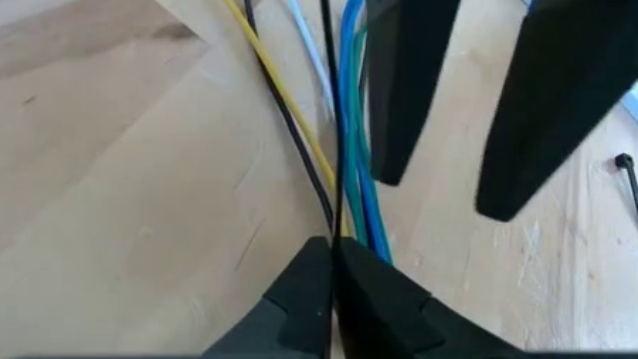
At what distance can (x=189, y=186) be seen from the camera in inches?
4.60

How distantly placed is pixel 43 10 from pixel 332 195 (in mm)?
94

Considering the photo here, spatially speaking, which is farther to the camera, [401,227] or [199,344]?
[401,227]

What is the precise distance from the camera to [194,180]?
0.119m

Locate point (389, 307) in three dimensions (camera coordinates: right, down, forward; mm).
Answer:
(11, 20, 71)

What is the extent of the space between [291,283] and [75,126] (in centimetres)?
6.7

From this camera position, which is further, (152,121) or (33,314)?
(152,121)

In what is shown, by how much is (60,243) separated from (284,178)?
6.2 cm

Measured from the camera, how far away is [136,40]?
0.127m

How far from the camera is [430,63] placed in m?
0.089

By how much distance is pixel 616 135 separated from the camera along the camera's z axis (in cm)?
28.8

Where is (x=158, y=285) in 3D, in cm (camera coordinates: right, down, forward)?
(-3.7, 2.4, 10.2)

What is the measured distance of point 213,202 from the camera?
119 mm

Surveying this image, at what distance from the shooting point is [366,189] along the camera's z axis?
14.4cm

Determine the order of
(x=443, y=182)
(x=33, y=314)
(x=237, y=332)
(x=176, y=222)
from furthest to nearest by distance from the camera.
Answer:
(x=443, y=182) > (x=176, y=222) > (x=33, y=314) > (x=237, y=332)

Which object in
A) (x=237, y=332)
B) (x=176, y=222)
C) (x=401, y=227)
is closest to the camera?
(x=237, y=332)

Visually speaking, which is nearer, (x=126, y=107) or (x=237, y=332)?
(x=237, y=332)

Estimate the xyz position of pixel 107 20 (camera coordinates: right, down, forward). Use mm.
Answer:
(-59, -44, 124)

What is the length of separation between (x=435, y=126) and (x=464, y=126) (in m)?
0.018

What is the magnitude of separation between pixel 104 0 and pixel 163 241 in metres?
0.072

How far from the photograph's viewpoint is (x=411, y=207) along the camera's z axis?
0.525 ft

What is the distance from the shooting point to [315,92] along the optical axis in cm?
15.8

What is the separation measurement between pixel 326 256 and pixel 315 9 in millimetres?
118
